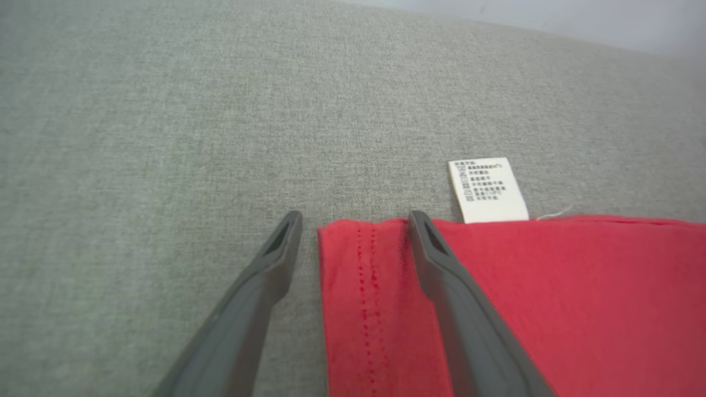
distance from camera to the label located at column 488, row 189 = 10.6 centimeters.
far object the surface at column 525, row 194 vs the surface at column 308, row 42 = The surface at column 308, row 42.
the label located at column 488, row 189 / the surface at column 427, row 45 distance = 8.5 centimeters.
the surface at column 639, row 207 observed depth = 11.4 centimeters.
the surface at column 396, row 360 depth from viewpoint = 7.9 centimeters.
